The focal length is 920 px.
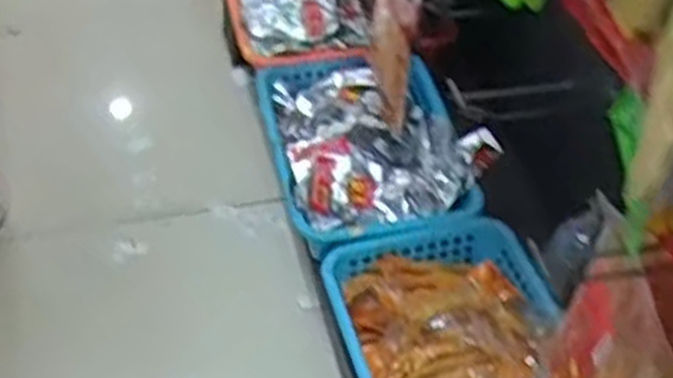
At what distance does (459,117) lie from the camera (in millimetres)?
1394

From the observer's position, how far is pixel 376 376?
1.183 metres

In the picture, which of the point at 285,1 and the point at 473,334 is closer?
the point at 473,334

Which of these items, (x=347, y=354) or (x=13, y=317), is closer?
(x=347, y=354)

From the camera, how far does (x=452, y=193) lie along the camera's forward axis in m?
1.360

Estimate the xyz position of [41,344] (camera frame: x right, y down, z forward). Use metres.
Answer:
(-0.533, 0.280, 1.627)

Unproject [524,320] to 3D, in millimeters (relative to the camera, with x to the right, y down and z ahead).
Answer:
(243, 171, 1217)

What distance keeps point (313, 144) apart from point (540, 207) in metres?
0.359

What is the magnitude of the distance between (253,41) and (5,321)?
652 mm

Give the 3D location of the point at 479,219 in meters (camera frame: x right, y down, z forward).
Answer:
(0.202, 0.043, 1.330)

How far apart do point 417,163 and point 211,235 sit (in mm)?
381

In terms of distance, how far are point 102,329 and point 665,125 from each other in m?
1.178

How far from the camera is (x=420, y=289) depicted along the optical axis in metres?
1.238

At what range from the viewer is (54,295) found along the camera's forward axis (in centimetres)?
154.9

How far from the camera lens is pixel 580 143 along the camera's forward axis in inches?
54.09

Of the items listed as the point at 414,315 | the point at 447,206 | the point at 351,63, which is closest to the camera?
the point at 414,315

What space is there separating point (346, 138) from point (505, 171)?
249 millimetres

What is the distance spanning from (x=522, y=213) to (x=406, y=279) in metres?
0.277

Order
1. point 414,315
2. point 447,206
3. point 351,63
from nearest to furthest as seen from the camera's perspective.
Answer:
point 414,315 < point 447,206 < point 351,63

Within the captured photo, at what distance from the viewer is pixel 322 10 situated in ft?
5.125

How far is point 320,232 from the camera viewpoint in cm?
130.0

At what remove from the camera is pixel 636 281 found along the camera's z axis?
0.791 meters

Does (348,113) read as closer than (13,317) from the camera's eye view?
Yes
